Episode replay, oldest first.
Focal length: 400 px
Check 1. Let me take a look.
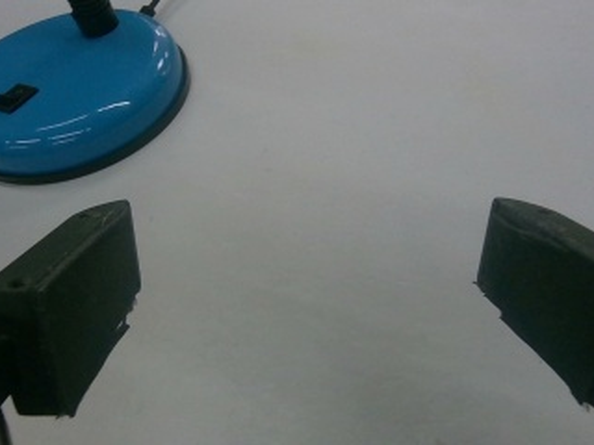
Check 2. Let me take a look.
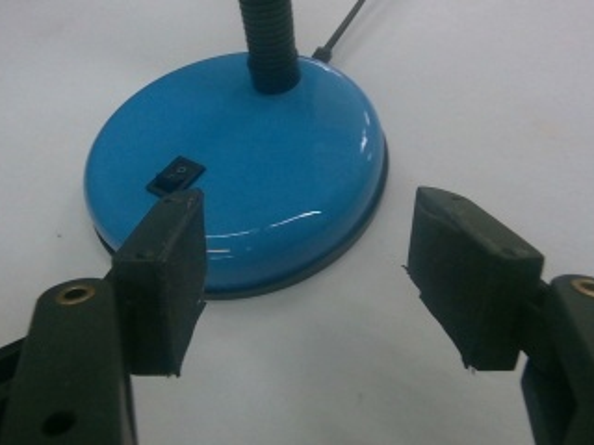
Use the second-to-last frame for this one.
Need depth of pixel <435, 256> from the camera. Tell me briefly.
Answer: Pixel <435, 256> appears at a camera distance of 16.8 cm.
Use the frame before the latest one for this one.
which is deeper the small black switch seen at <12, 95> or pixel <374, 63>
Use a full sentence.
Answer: Of the pair the small black switch seen at <12, 95> and pixel <374, 63>, the one farther out is pixel <374, 63>.
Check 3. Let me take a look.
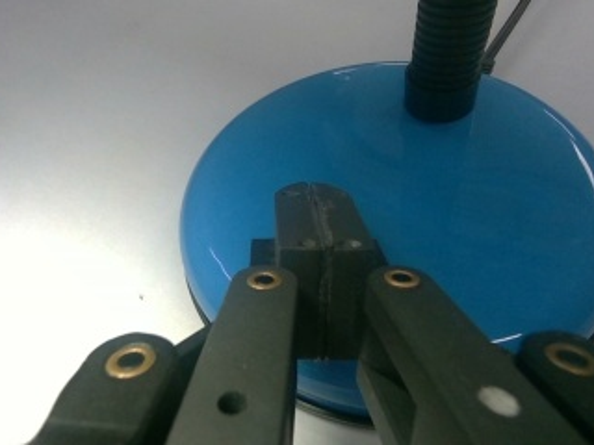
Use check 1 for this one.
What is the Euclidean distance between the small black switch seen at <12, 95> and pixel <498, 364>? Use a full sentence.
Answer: In the real scene, the small black switch seen at <12, 95> and pixel <498, 364> are separated by 26.0 cm, point to point.
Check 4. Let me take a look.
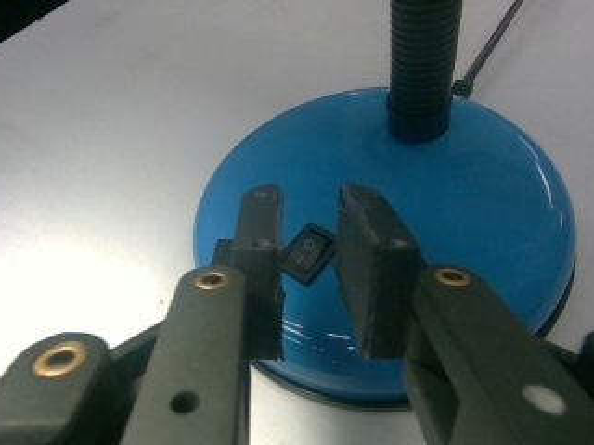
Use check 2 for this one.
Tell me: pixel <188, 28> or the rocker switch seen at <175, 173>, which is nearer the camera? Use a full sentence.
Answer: Of the two, pixel <188, 28> and the rocker switch seen at <175, 173>, the one nearest the camera is the rocker switch seen at <175, 173>.
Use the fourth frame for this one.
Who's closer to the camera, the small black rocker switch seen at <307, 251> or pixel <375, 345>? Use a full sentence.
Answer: In the comparison between the small black rocker switch seen at <307, 251> and pixel <375, 345>, the closer to the camera is pixel <375, 345>.
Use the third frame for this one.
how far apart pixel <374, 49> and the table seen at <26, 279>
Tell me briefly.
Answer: Pixel <374, 49> and the table seen at <26, 279> are 19.6 cm apart.
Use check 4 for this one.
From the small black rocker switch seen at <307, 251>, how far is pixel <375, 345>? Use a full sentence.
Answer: The direct distance between the small black rocker switch seen at <307, 251> and pixel <375, 345> works out to 5.7 cm.
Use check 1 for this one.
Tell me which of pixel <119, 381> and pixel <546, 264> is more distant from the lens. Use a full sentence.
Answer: Measured from the camera, the farther of pixel <119, 381> and pixel <546, 264> is pixel <119, 381>.
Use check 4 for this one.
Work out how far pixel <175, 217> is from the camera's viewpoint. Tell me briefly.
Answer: The camera sees pixel <175, 217> at a depth of 19.3 cm.
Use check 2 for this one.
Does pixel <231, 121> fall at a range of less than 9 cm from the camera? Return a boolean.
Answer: False
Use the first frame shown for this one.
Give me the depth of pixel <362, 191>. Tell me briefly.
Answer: The camera's distance to pixel <362, 191> comes out to 19.0 cm.
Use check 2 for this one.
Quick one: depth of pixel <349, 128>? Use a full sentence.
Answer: Judging by eye, pixel <349, 128> is 17.6 cm from the camera.
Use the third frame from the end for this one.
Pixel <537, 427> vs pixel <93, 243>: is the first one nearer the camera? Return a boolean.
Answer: True
